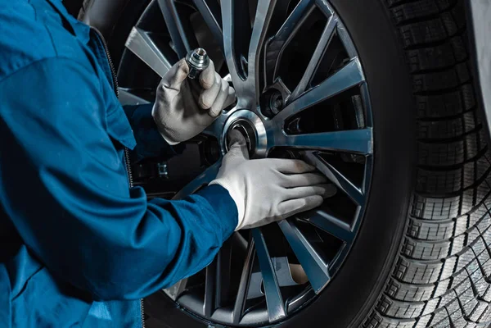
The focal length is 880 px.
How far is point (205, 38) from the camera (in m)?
1.672
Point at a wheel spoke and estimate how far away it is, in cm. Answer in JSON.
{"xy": [328, 141], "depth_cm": 133.0}
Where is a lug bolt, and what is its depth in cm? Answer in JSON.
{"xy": [196, 61], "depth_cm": 138.0}
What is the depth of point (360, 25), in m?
1.268
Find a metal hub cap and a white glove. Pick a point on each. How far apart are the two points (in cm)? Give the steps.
Metal hub cap: pixel (248, 131), depth ≈ 146.8 cm
White glove: pixel (268, 184), depth ≈ 139.2 cm
Gap in the image plane ≈ 9.3 cm
Depth gap = 146.8 - 139.2 = 7.6 cm
Total distance = √(gap in the image plane² + depth gap²) = √(9.3² + 7.6²) = 12.0 cm
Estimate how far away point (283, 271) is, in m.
1.459
